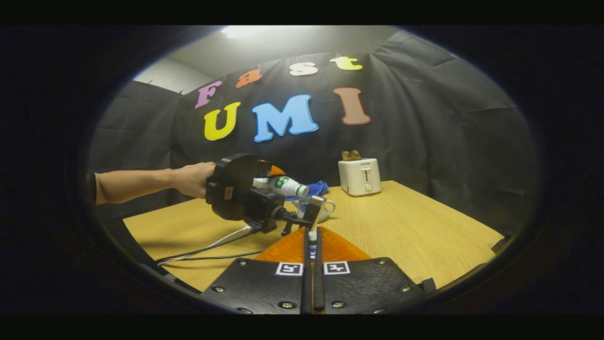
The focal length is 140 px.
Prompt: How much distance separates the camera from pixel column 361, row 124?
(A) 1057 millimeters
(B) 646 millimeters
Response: (B) 646 millimeters

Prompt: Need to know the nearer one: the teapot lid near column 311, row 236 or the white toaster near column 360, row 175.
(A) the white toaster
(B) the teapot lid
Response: (B) the teapot lid

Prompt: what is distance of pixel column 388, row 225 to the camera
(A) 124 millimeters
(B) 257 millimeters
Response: (B) 257 millimeters

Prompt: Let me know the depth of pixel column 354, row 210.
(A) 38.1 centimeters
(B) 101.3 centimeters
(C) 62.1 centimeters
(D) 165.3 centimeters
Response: (A) 38.1 centimeters

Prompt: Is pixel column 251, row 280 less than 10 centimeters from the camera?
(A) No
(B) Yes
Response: (B) Yes

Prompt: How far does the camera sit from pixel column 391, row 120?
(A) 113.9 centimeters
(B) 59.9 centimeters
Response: (B) 59.9 centimeters

